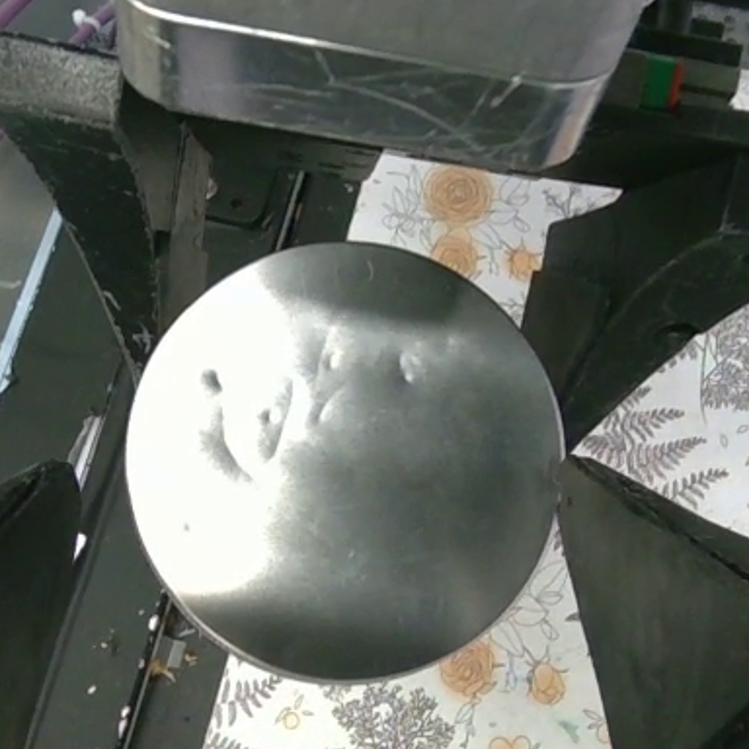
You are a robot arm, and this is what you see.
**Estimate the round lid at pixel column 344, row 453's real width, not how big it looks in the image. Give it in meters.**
0.081

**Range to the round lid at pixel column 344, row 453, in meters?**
0.157

